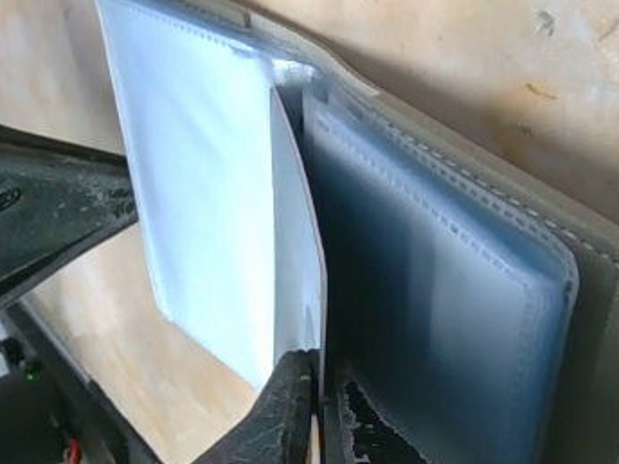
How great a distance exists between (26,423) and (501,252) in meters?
0.397

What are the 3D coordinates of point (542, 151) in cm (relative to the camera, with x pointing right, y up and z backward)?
(3.2, 1.1, -10.5)

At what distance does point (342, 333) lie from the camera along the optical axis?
146 mm

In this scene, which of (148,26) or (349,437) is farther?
(148,26)

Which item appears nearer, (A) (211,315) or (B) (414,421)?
(B) (414,421)

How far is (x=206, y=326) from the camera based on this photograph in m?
0.209

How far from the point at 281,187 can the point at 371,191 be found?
2.9cm

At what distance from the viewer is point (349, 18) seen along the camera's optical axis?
129mm

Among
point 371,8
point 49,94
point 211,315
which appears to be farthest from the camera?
point 49,94

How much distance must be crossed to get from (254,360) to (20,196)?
0.078m

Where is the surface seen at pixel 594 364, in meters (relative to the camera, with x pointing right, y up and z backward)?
(0.038, -0.018, -0.101)

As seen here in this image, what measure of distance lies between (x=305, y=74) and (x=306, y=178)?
0.019m

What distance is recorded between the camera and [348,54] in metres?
0.133

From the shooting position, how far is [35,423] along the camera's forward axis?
43.9 cm

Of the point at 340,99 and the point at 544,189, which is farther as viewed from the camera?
the point at 340,99

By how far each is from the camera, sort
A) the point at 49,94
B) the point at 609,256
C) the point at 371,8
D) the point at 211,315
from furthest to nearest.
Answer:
the point at 49,94, the point at 211,315, the point at 371,8, the point at 609,256

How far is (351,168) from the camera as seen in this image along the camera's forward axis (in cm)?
12.9

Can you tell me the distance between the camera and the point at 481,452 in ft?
0.379

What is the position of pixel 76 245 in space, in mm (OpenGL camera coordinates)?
(-65, -4, -220)

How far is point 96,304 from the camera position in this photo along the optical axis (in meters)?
0.351

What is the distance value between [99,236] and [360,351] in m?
0.105

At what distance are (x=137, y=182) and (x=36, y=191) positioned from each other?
31 millimetres

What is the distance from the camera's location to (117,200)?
215mm
